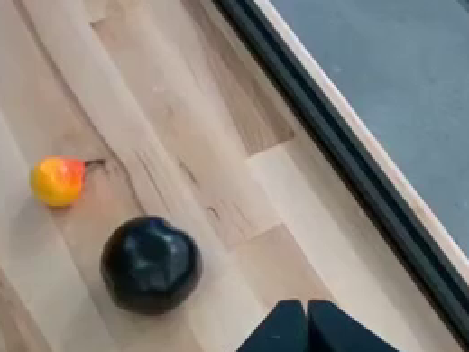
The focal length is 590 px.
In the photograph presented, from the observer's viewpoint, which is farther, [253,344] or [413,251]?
[413,251]

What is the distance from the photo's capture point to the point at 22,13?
0.47 meters

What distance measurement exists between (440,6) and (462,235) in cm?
74.5

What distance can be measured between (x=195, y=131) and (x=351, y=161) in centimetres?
11.1

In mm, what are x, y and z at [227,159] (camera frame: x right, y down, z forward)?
(-4, -10, 413)

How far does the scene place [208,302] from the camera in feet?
1.18

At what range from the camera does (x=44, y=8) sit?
1.564ft

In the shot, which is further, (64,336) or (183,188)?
(183,188)

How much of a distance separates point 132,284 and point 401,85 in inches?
54.55

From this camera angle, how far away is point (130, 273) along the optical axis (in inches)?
12.92

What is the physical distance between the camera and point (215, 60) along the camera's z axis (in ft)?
1.50

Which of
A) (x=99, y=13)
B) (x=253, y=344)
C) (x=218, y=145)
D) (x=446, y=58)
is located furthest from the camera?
(x=446, y=58)

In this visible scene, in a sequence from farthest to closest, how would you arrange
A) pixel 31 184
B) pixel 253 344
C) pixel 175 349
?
pixel 31 184 > pixel 175 349 > pixel 253 344

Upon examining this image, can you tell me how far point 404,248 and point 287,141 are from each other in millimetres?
113

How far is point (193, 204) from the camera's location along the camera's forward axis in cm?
39.5

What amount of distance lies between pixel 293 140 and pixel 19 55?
0.698 ft

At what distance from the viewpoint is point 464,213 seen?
1391 mm

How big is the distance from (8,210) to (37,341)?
0.300ft

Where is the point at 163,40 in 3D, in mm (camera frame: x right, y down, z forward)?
(-54, -102, 465)

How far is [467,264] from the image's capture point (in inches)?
14.68

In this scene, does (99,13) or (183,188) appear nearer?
(183,188)

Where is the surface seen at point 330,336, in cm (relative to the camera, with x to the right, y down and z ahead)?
(1.4, 2.4, 8.5)

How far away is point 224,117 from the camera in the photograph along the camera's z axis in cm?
43.1
